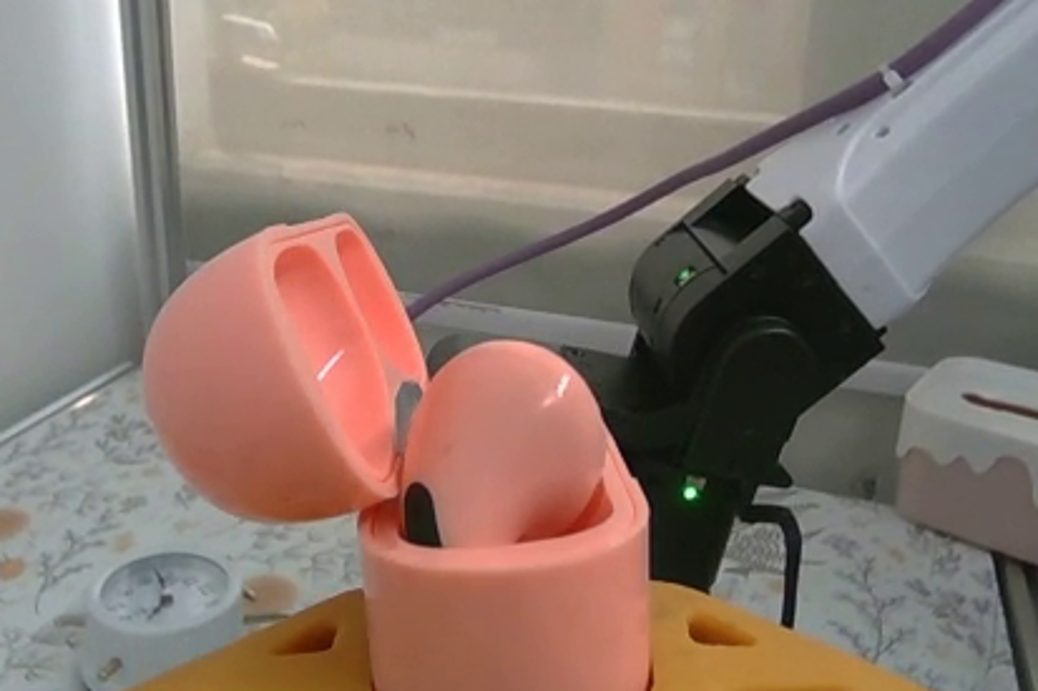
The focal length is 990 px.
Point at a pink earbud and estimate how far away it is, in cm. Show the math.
Location: (508, 433)
Opposite edges: (408, 444), (604, 444)
Apparent size = 604 - 408 = 196 px
Real size ≈ 1.4 cm
Depth = focal length * real size / apparent size = 990 * 1.4 / 196 = 7.1 cm
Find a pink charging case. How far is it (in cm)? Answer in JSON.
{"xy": [508, 647], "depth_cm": 6.3}
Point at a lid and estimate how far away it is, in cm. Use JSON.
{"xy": [285, 350], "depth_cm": 6.2}
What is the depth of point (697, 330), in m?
0.322
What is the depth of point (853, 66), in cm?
76.1
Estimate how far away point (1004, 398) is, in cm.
68.9
